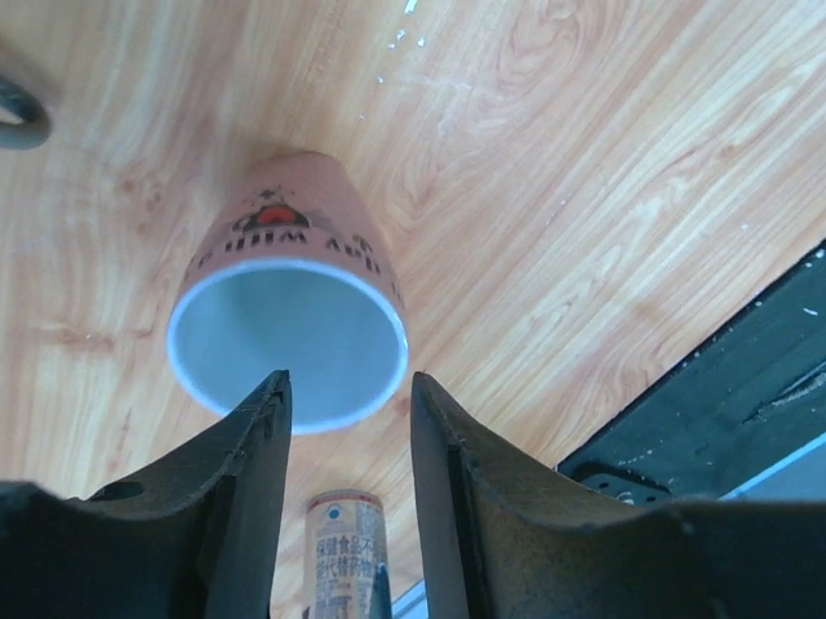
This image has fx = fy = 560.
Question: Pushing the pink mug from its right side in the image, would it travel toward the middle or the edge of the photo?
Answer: The edge

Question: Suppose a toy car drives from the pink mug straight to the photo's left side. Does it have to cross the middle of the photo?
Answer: No

